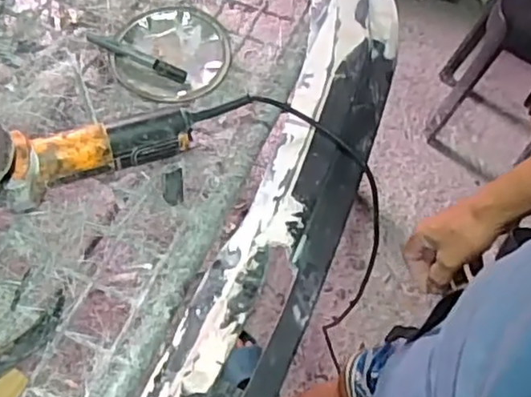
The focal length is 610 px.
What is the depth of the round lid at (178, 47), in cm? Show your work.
Opposite edges: (110, 58), (231, 57)
True size across the line of sight ≈ 15.7 cm
Size in pixels = √((231 - 110)² + (58 - 57)²) = 121 px
Depth = focal length × true size / size in pixels = 610 × 15.7 / 121 = 79.1 cm
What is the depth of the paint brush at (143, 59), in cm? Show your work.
Opposite edges: (87, 35), (186, 80)
True size across the line of sight ≈ 13.9 cm
Size in pixels = √((186 - 87)² + (80 - 35)²) = 109 px
Depth = focal length × true size / size in pixels = 610 × 13.9 / 109 = 77.8 cm
